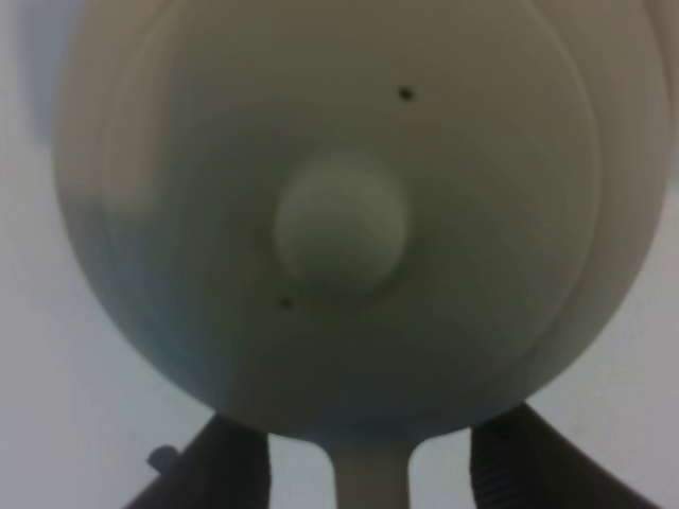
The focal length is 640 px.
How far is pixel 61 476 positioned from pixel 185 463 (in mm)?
107

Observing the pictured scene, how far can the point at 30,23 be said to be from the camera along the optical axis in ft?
0.45

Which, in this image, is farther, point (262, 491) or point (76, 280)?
point (76, 280)

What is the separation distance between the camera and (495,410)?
9.8 centimetres

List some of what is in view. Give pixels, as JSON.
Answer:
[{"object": "brown teapot", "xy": [340, 211]}]

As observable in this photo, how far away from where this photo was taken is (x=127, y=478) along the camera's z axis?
0.17 metres

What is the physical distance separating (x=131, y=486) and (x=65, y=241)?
70 mm

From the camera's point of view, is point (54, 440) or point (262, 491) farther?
point (54, 440)

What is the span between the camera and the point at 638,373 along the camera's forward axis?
0.14 metres

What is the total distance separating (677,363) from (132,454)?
136 millimetres

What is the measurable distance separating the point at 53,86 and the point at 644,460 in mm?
159

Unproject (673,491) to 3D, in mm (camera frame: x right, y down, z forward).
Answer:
(80, 55, 153)

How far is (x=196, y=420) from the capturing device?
166mm

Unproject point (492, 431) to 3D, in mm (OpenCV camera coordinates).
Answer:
(24, 27, 100)

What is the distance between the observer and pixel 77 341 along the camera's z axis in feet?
0.53

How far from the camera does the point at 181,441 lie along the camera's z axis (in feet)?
0.55

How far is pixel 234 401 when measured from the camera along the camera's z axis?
3.72 inches
